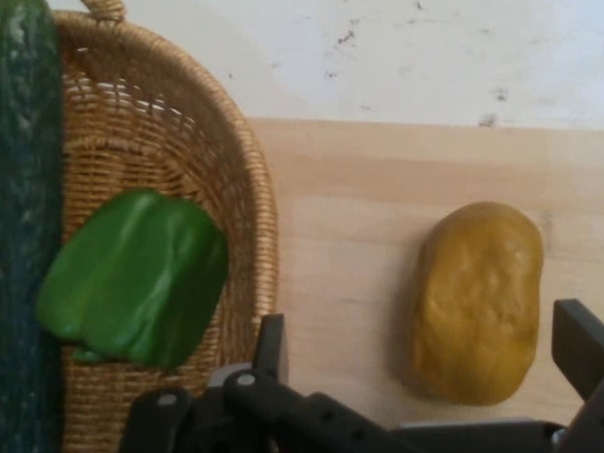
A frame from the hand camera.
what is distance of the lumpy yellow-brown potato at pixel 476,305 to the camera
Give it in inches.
Depth: 10.3 in.
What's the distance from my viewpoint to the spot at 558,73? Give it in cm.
34.6 cm or so.
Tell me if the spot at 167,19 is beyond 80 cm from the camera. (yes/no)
no
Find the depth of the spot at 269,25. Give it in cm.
38.7 cm from the camera.
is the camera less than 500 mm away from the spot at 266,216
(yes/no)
yes
